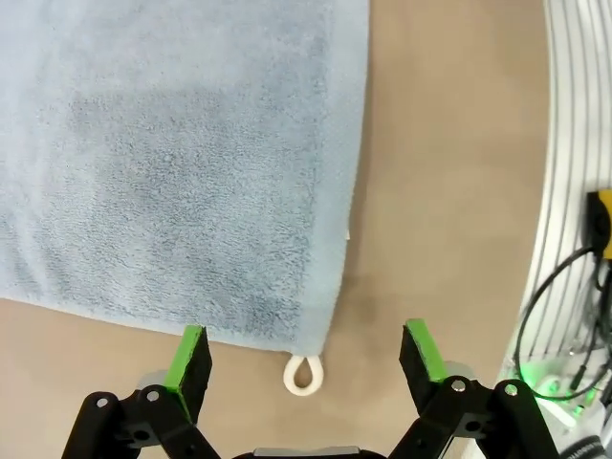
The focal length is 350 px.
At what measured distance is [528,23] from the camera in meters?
0.153

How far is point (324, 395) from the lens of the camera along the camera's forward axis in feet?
0.633

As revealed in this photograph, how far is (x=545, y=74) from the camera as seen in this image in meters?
0.160

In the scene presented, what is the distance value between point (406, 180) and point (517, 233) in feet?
0.262

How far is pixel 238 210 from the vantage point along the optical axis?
0.168 metres

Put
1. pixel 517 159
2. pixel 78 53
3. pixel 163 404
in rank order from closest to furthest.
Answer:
1. pixel 163 404
2. pixel 78 53
3. pixel 517 159

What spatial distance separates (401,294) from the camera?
0.596ft

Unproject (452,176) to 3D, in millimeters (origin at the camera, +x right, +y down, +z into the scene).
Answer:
(78, -32, 170)

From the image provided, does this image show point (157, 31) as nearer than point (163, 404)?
No

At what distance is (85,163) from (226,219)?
8.4cm

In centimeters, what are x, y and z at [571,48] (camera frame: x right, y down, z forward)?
(32.6, -23.0, 28.6)

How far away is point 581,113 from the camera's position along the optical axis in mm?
304

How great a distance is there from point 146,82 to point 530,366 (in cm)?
48.8

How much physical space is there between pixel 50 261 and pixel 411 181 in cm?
20.9

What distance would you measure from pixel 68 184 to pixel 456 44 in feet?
0.737

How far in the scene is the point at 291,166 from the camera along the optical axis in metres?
0.165

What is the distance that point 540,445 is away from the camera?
65 millimetres

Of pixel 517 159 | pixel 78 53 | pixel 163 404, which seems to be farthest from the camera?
pixel 517 159

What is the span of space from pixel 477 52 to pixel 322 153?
0.107m

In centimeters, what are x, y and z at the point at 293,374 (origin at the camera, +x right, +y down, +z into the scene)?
(-0.7, 7.9, 18.8)

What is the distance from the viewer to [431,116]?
163 millimetres

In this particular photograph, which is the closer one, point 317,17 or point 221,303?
point 317,17

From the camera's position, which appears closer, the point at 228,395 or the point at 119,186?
the point at 119,186
